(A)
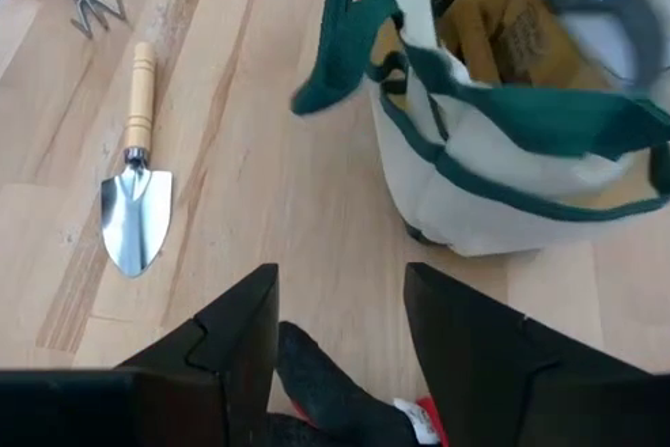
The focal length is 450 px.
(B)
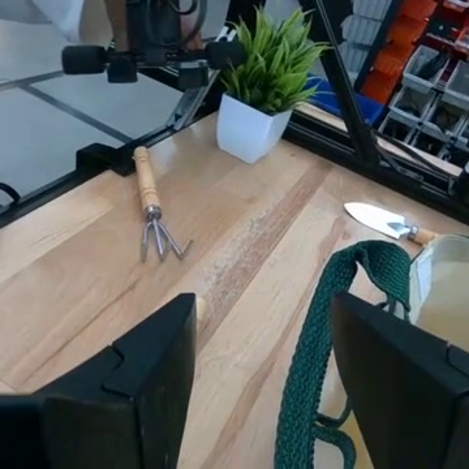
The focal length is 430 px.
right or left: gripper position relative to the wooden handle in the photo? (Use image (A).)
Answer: Right.
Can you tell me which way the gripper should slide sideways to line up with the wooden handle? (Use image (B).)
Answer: Left.
